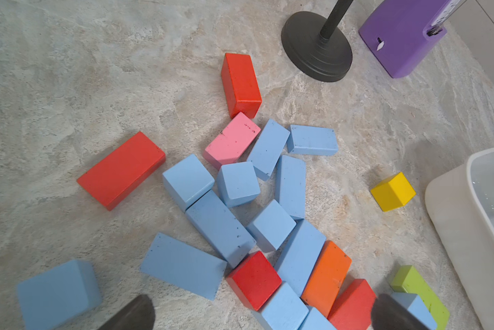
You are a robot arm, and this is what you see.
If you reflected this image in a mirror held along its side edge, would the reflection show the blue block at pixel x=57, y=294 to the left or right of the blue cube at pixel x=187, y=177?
right

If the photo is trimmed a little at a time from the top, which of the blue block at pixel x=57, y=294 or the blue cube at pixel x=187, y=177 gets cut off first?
the blue cube

